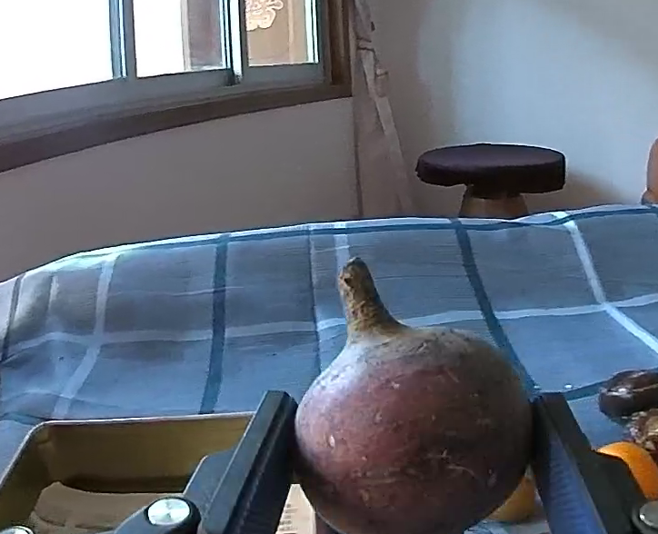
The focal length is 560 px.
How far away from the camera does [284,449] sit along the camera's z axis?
0.11 meters

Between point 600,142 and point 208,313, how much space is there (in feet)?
7.84

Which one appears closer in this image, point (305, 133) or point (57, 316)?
point (57, 316)

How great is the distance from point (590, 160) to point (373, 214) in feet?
3.51

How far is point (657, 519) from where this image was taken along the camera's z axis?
6.7 centimetres

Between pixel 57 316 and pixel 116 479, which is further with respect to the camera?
pixel 57 316

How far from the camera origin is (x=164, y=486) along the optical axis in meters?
0.27

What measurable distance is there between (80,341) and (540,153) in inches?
82.27

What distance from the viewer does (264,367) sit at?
0.39 metres

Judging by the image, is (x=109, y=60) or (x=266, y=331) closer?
(x=266, y=331)

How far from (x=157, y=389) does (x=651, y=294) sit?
403mm

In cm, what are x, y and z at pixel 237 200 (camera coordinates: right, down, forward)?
(-31.3, -22.4, 188.0)

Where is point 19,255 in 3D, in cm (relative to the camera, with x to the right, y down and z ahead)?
(-71.8, -2.3, 114.8)

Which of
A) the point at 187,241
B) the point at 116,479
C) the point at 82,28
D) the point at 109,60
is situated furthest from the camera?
the point at 109,60

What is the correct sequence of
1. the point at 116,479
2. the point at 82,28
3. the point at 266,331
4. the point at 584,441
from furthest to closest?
the point at 82,28
the point at 266,331
the point at 116,479
the point at 584,441

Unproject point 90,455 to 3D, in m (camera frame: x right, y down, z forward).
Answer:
(-0.130, 0.099, 0.269)

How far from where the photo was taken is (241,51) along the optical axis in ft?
6.16

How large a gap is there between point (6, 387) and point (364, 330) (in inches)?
15.13

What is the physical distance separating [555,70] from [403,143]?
85.5cm

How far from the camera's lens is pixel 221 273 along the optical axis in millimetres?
462

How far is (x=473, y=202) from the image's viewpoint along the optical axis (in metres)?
2.23

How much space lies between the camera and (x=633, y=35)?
2.07 metres

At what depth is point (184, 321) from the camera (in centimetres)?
43.0
